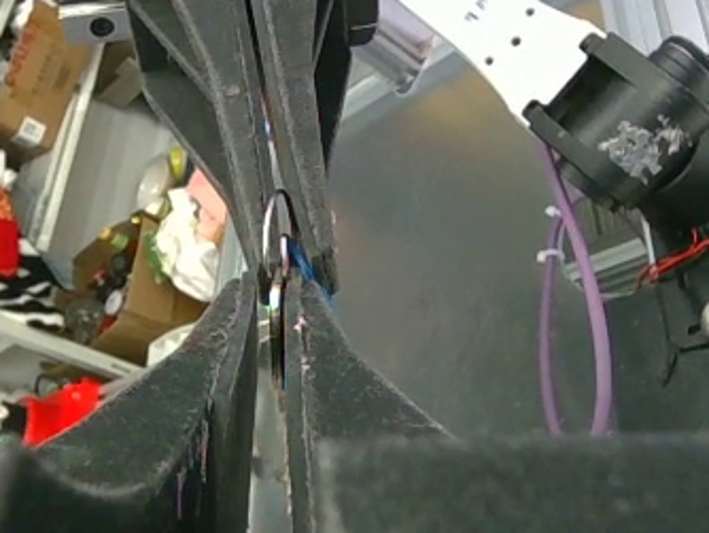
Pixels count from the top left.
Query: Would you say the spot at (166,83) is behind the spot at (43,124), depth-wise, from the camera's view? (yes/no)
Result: no
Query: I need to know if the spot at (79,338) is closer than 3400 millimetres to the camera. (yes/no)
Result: yes
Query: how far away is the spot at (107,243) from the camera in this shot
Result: The distance between the lens and the spot at (107,243) is 2280 millimetres.
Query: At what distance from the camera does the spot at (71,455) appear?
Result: The spot at (71,455) sits 74 millimetres from the camera.
